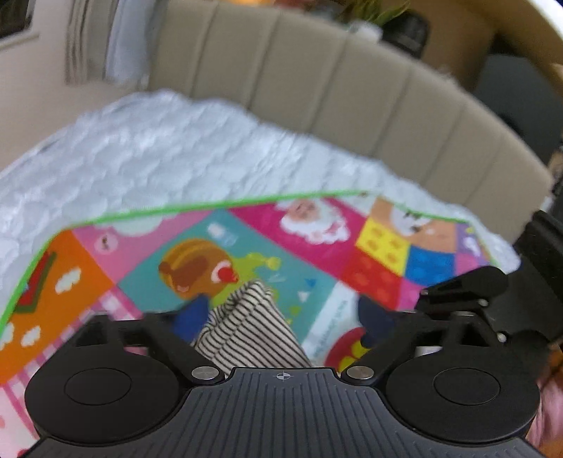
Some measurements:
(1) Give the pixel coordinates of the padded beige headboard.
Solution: column 352, row 88
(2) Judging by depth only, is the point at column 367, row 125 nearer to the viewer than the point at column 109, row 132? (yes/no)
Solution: No
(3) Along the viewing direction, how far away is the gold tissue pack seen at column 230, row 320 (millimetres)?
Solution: Gold tissue pack not visible
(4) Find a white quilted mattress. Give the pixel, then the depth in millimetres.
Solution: column 175, row 165, 411 mm
